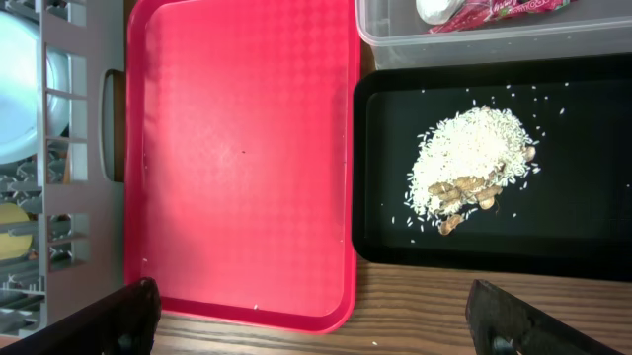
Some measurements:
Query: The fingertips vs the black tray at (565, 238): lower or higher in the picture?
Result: lower
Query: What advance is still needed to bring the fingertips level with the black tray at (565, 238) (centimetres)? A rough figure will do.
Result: 18 centimetres
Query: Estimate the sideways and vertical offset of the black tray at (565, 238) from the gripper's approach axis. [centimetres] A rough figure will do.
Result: 24 centimetres right, 10 centimetres down
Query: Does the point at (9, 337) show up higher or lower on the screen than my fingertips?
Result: lower
